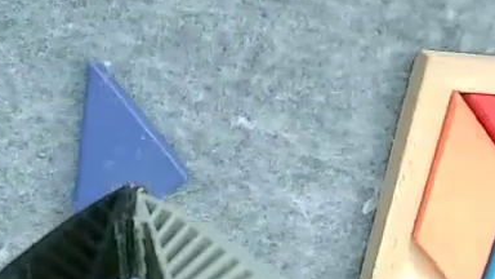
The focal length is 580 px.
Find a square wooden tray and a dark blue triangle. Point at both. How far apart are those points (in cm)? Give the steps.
Square wooden tray: at (386, 222), depth ≈ 17.9 cm
Dark blue triangle: at (117, 141), depth ≈ 17.6 cm
Gap in the image plane ≈ 8.6 cm
Depth gap = 17.9 - 17.6 = 0.3 cm
Straight-line distance = √(gap in the image plane² + depth gap²) = √(8.6² + 0.3²) = 8.6 cm
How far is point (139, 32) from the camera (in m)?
0.167
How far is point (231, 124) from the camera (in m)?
0.177
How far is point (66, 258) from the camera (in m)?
0.104
